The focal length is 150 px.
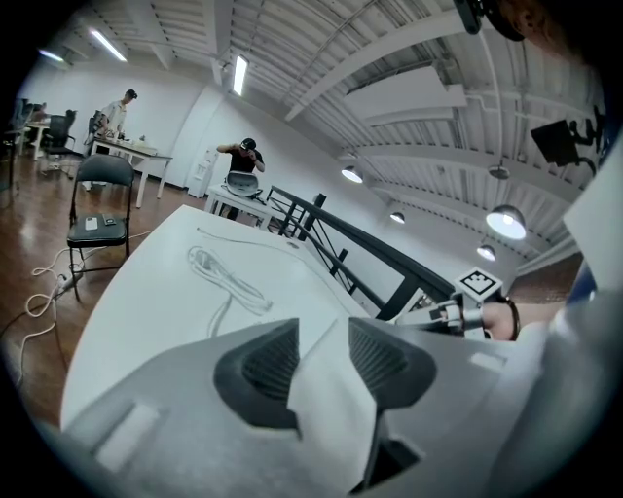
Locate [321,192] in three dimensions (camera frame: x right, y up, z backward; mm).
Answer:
(151, 1522, -3940)

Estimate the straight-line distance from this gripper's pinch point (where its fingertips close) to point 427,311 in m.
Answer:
0.21

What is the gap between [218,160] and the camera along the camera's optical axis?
2.64 m

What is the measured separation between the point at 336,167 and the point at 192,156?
11.763 ft

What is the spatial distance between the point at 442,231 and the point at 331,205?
350.5cm

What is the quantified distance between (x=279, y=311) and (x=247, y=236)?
36.2 cm

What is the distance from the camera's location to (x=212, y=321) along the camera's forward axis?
18.1cm

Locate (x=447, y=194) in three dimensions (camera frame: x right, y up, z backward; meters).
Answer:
(3.103, 1.249, -2.682)

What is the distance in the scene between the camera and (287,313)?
0.28 m

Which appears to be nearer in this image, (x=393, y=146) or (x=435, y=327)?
(x=435, y=327)

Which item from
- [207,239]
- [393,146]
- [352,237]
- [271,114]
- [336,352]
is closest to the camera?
[336,352]

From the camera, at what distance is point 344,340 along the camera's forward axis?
0.28 metres

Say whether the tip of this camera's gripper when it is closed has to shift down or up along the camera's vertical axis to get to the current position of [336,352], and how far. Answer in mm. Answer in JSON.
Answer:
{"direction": "down", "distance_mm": 148}

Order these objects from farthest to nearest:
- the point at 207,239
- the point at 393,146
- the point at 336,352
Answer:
1. the point at 393,146
2. the point at 207,239
3. the point at 336,352

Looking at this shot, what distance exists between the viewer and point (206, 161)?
7.940 feet

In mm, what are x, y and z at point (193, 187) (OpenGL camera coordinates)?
(-2682, 1297, -2516)

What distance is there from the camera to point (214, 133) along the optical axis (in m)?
2.33

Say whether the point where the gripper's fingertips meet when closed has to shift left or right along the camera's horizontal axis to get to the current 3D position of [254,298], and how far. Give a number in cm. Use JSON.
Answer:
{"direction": "left", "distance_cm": 13.0}

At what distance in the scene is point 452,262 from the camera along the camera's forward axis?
3.28m

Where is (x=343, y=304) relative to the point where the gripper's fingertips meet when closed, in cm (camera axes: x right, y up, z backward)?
(7.4, -12.5, -31.5)

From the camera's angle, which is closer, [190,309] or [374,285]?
[190,309]

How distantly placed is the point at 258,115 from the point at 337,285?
3941mm

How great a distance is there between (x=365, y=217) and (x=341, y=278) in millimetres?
2262

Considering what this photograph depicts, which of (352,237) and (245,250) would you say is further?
(352,237)

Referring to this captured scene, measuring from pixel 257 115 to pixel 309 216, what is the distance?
8.719 feet

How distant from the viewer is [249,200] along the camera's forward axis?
1.25m

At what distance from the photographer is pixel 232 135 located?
2517mm
